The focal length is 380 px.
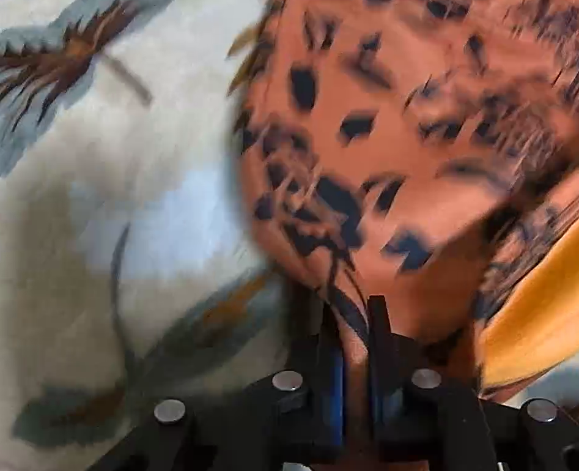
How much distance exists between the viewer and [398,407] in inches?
2.87

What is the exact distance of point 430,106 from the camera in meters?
0.16

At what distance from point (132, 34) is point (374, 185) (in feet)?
0.47

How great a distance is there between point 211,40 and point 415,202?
0.403 feet

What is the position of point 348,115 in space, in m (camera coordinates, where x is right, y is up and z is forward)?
(0.024, 0.050, 0.152)

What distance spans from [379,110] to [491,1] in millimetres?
146

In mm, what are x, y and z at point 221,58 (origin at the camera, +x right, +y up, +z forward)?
(-34, 82, 162)

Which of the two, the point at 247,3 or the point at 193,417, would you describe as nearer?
the point at 193,417

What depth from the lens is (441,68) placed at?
17.0cm

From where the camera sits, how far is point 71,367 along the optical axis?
0.400 ft

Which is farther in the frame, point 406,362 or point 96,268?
point 96,268

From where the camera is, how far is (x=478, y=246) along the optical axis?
5.40 inches

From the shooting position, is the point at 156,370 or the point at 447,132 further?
the point at 447,132

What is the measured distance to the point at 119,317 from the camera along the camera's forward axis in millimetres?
129

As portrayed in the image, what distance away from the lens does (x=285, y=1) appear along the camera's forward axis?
166 millimetres

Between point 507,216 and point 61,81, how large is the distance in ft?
0.71

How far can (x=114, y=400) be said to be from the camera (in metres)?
0.12

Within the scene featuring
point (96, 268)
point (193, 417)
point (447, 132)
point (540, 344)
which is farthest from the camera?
point (447, 132)

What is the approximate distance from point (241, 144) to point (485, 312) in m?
0.11

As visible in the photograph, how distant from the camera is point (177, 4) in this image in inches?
6.68

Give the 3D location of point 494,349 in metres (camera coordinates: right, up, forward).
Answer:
(0.069, -0.041, 0.114)

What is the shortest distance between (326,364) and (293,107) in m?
0.10

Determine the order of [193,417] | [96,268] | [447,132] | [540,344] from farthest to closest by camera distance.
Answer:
[447,132] → [96,268] → [540,344] → [193,417]
